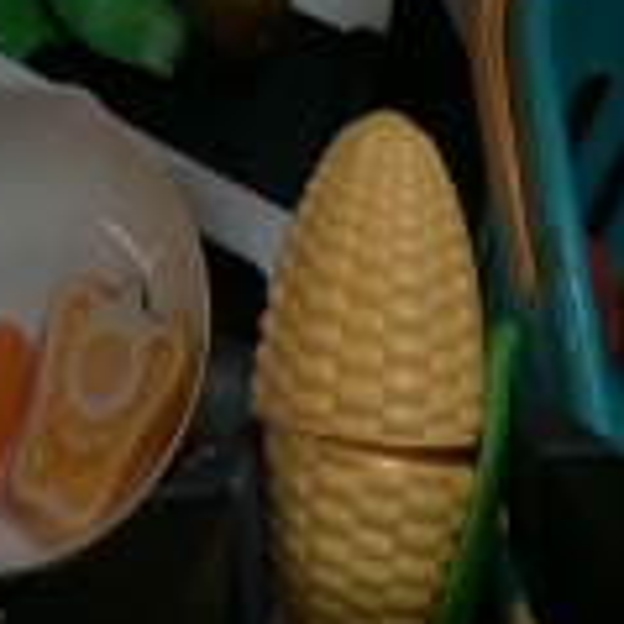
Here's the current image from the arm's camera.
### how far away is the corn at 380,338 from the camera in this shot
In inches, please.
4.4

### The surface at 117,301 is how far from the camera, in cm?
25.0

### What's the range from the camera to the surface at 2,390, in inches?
9.4

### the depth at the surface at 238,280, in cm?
29.0

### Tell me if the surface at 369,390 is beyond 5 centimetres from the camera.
Yes

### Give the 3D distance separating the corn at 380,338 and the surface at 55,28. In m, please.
0.268

